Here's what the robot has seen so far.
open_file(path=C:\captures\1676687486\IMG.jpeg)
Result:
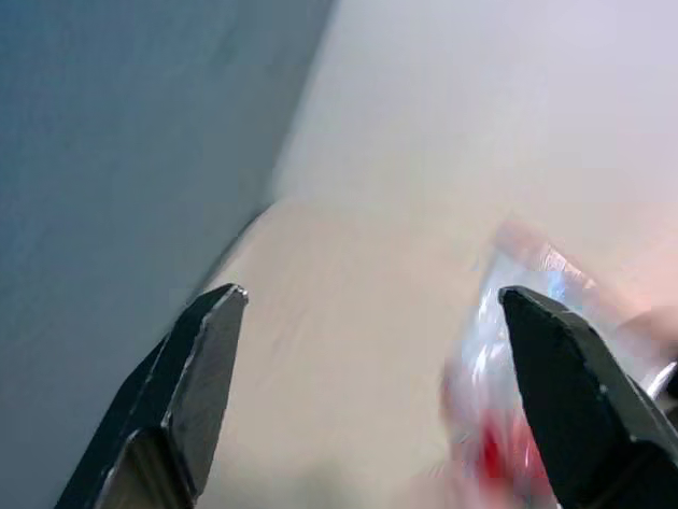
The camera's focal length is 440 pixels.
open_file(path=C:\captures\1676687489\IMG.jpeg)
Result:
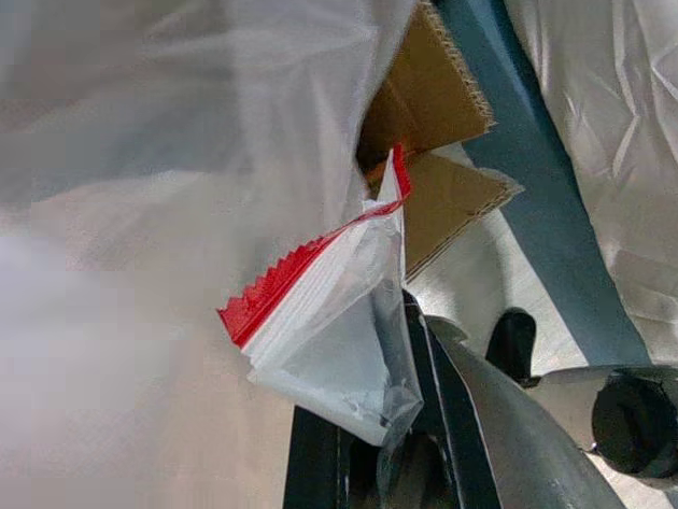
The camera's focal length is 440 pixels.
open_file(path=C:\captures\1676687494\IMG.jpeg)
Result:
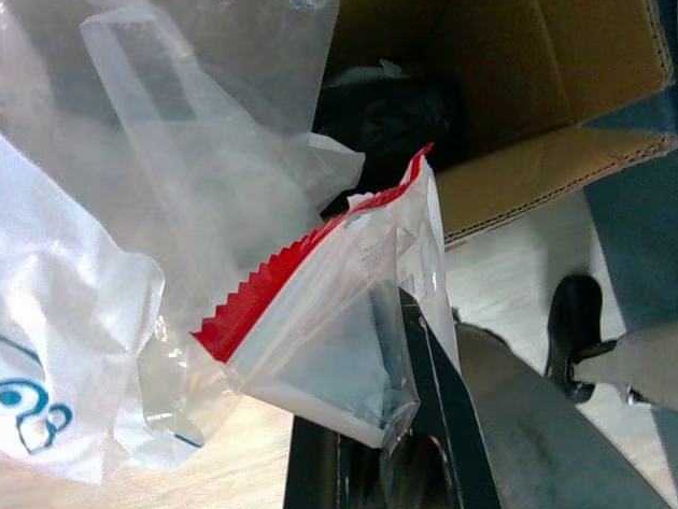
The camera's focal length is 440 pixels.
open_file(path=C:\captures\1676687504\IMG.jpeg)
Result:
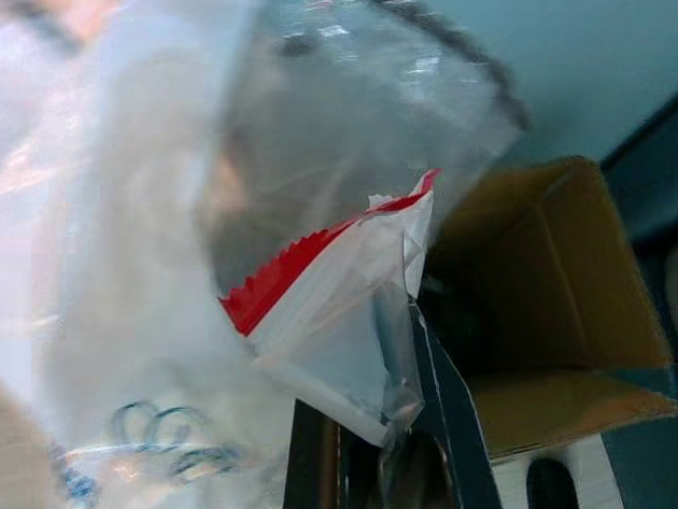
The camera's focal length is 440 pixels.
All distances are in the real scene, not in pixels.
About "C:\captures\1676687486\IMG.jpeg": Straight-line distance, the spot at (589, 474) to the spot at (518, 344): 0.032 m.
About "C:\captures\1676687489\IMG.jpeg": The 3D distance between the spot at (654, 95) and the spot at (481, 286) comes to 0.397 m.
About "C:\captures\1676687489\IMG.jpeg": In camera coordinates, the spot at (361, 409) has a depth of 0.066 m.
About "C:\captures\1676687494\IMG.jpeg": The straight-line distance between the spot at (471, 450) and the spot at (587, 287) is 0.685 m.
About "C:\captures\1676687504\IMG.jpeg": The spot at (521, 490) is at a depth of 0.667 m.
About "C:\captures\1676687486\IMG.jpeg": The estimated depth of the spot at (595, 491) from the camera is 0.071 m.
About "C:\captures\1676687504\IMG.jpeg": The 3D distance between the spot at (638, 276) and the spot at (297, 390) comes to 0.389 m.
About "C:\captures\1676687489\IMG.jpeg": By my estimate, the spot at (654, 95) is 0.346 m from the camera.
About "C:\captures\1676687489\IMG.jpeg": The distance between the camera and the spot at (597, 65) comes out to 0.384 m.
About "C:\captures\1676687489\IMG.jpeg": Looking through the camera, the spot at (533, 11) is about 0.422 m away.
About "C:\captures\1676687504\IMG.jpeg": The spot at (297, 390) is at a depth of 0.063 m.
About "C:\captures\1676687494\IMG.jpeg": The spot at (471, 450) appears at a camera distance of 0.061 m.
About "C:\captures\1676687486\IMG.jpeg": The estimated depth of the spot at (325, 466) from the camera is 0.440 m.
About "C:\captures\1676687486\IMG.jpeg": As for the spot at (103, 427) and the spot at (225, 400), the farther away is the spot at (225, 400).
